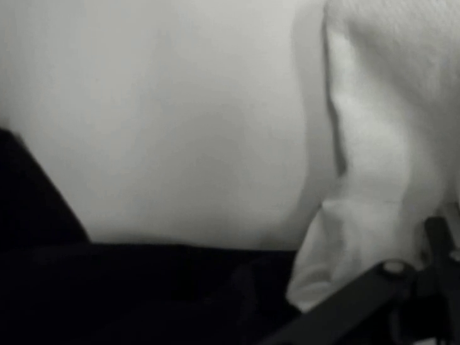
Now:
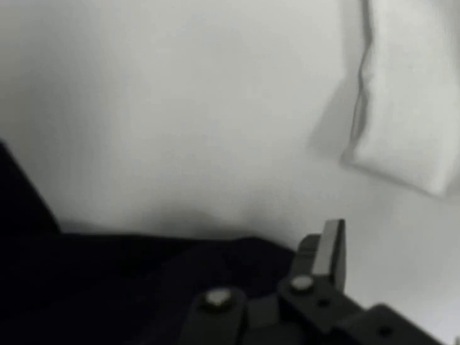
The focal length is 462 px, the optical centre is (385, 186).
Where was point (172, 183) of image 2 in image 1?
[242, 167]
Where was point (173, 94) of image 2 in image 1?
[240, 44]
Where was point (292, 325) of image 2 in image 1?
on the gripper
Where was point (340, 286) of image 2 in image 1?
on the gripper
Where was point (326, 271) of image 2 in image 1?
on the gripper
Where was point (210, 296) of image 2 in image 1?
on the gripper
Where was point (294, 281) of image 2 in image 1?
on the gripper
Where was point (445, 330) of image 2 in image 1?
out of view
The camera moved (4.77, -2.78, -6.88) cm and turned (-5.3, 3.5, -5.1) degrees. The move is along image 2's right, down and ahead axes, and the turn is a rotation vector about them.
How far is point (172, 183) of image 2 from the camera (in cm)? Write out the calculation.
Match in image 1: (242, 167)
Lens distortion: small
Without the rotation = (242, 167) rotated by (5.3, -3.5, 5.1) degrees = (213, 109)
Parallax in y = 109 - 183 = -74 px
Pixels from centre = 109 - 186 = -77 px
Depth = (focal length · move down - pixels from centre · move ahead) / parallax = (462 · (-2.78) - (-77) · (-6.88)) / (-74) = (-1284.36 - 529.76) / (-74) = -1814.12 / (-74) = 24.5 cm
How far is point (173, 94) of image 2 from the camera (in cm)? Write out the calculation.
Match in image 1: (240, 44)
Lens distortion: small
Without the rotation = (240, 44) rotated by (5.3, -3.5, 5.1) degrees = (219, -22)
Parallax in y = -22 - 94 = -116 px
Pixels from centre = -22 - 186 = -208 px
Depth = (focal length · move down - pixels from centre · move ahead) / parallax = (462 · (-2.78) - (-208) · (-6.88)) / (-116) = (-1284.36 - 1431.04) / (-116) = -2715.4 / (-116) = 23.4 cm
